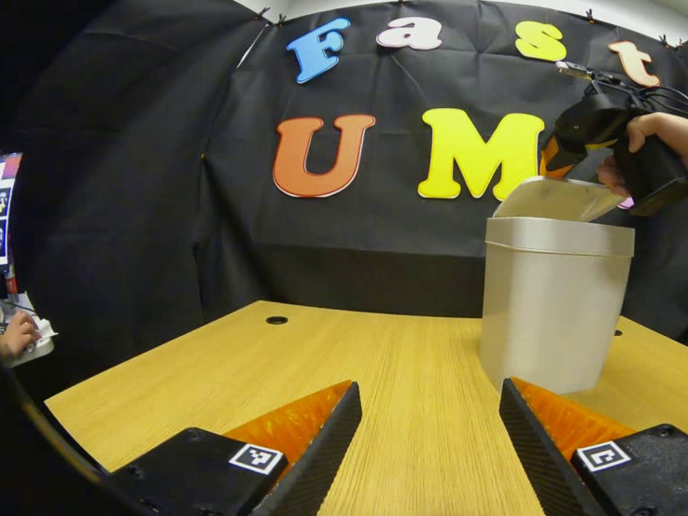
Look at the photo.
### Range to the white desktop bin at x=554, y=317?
That's 10.9 inches.

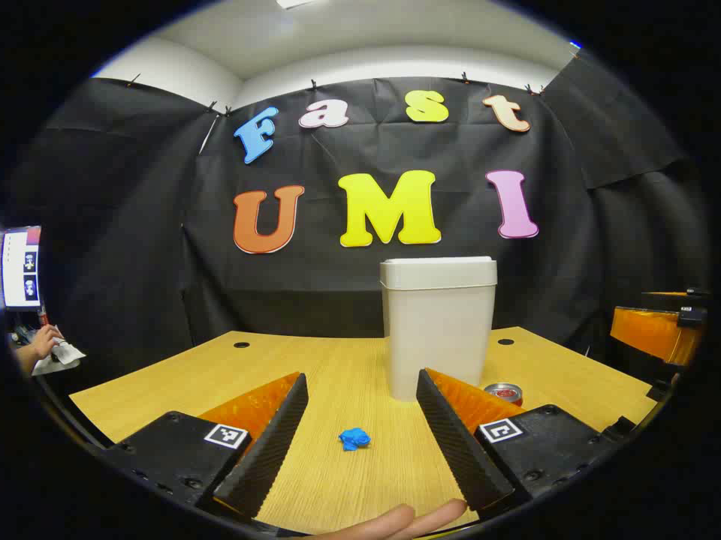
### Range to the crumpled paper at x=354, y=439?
That's 9.4 inches.

